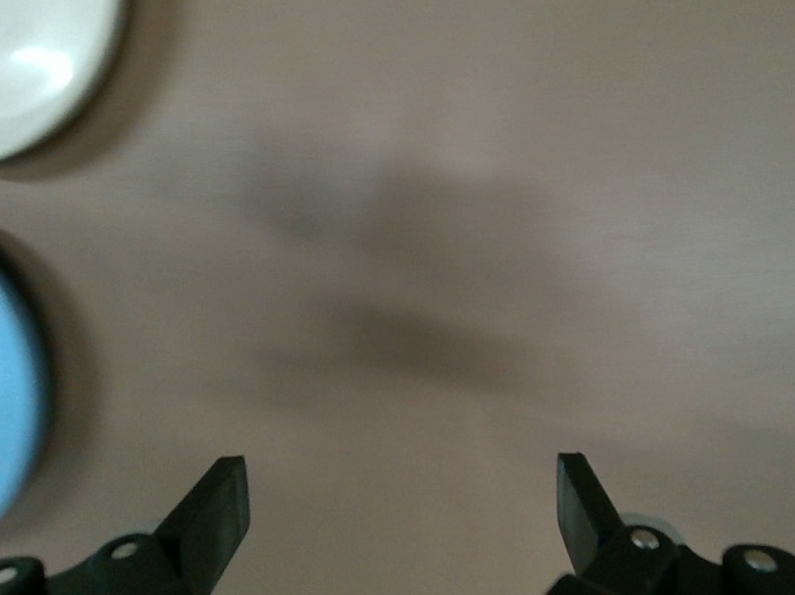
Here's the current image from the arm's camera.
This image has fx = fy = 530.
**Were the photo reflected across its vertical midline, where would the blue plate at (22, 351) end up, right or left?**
right

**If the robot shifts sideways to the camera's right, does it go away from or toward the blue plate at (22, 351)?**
away from

